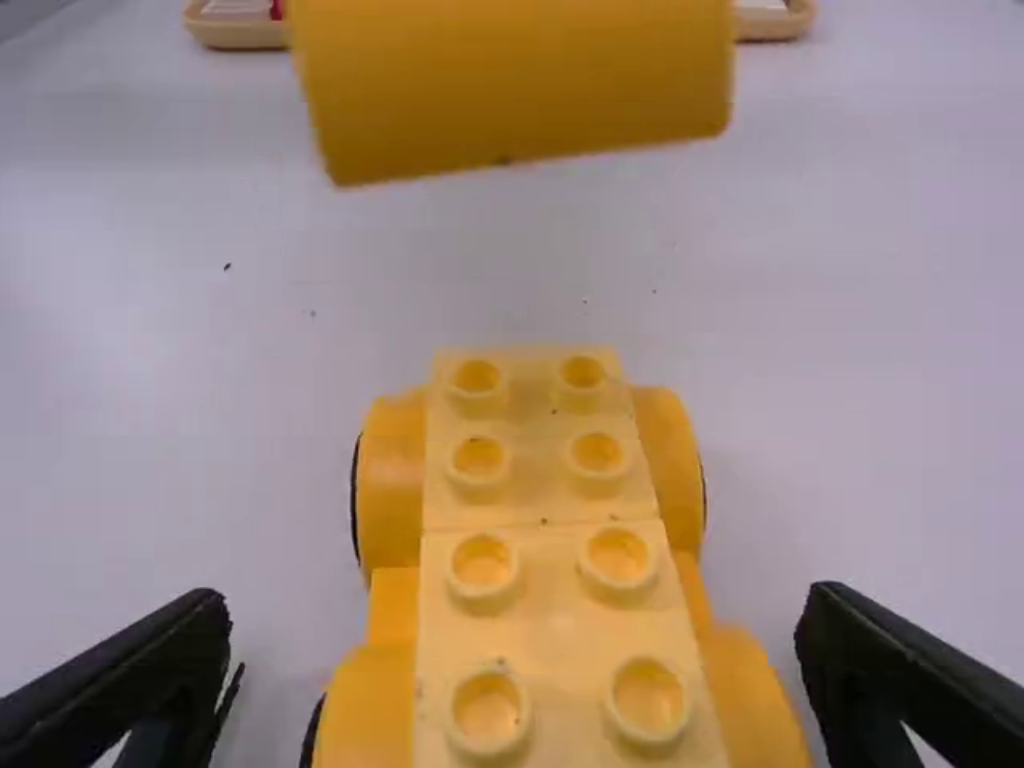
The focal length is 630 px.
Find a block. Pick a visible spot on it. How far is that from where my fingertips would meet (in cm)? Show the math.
Where the fingertips would meet: at (518, 621), depth ~ 9.5 cm
Block: at (532, 428), depth ~ 9.4 cm
Forward = object depth - fingertip depth = 9.4 - 9.5 = -0.1 cm
Right of the fingertips ~ 0.2 cm
Down from the fingertips ~ -2.9 cm
Total distance = sqrt(forward**2 + right**2 + down**2) = sqrt((-0.1)**2 + 0.2**2 + (-2.9)**2) = 2.9 cm
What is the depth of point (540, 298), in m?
0.186
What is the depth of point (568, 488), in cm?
8.6
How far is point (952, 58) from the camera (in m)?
0.354
